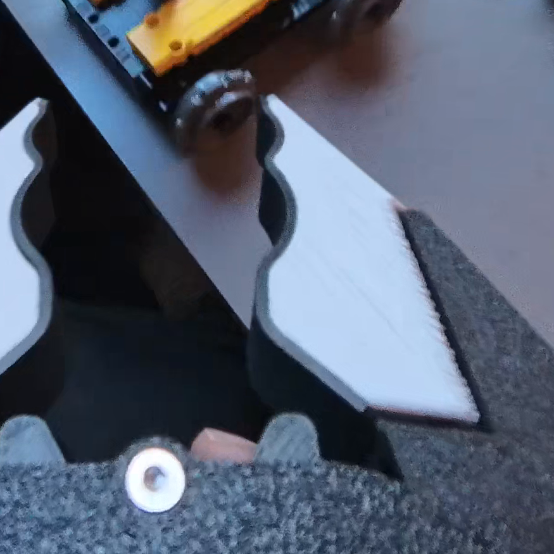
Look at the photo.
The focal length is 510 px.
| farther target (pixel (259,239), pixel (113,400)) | pixel (113,400) |
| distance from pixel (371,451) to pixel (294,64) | 19.1 cm |
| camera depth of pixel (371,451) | 7.4 cm |
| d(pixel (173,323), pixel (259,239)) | 12.3 cm |
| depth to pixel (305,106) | 22.2 cm |
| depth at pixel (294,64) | 22.5 cm |
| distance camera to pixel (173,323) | 31.3 cm |
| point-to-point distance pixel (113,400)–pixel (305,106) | 19.0 cm |
